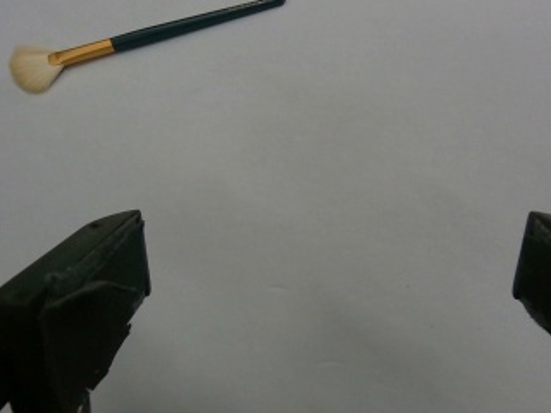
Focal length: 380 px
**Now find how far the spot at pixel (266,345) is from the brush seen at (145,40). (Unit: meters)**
The 3D distance between the brush seen at (145,40) and the spot at pixel (266,345) comes to 0.183 m.

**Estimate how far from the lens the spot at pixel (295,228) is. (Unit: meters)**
From the lens, the spot at pixel (295,228) is about 0.172 m away.

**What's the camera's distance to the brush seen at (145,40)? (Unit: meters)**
The depth of the brush seen at (145,40) is 0.222 m.

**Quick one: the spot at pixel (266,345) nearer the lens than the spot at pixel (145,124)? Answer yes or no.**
Yes

